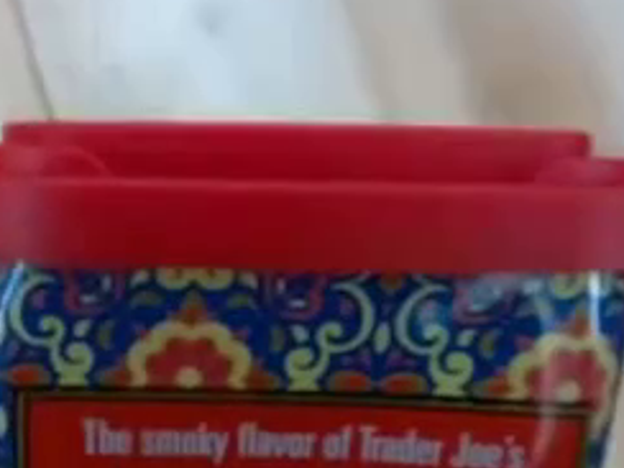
> What is the distance between the camera and the paprika tin at x=300, y=448? A rough figure will do.
Roughly 2 in.
> What distance is the spot at x=502, y=287 from the camera at? A rough figure will do.
Roughly 2 in.
> How far does the spot at x=589, y=83 lie from the point of view of this shot? A rough figure will do.
Roughly 7 in.
> Which sits further from the lens, the spot at x=42, y=428 or the spot at x=216, y=95?
The spot at x=216, y=95.
> How far would I have to move to get from the spot at x=502, y=287 to the spot at x=42, y=428 in a straight line? A rough figure will do.
Roughly 1 in.
